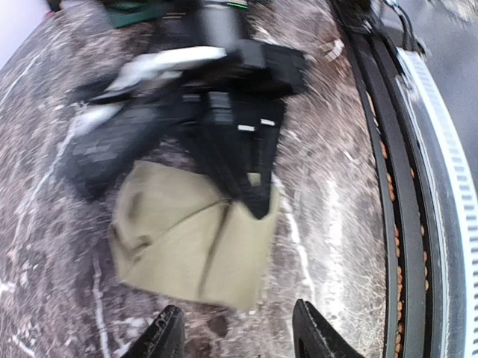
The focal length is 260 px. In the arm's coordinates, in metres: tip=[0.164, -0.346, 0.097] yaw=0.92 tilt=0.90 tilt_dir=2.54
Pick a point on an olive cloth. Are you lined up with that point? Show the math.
Olive cloth: pixel (184, 242)
Going straight down, the gripper lands at: (244, 310)
Error right in the picture ≈ -0.043 m
Error up in the picture ≈ 0.048 m
Picture right, in the arm's axes = (cos(yaw), sin(yaw)) = (cos(0.92), sin(0.92)) = (0.606, 0.796)
Picture up, in the arm's axes = (-sin(yaw), cos(yaw)) = (-0.796, 0.606)
Move = error right × picture right + error up × picture up = -0.043 × (0.606, 0.796) + 0.048 × (-0.796, 0.606) = (-0.064, -0.005) m
New position = tip + move = (0.164, -0.346) + (-0.064, -0.005) = (0.100, -0.351) m
Length of the move = √((-0.064)² + (-0.005)²) = 0.064 m
Lined up (within 0.02 m)? 0.064 ≥ 0.02, so no
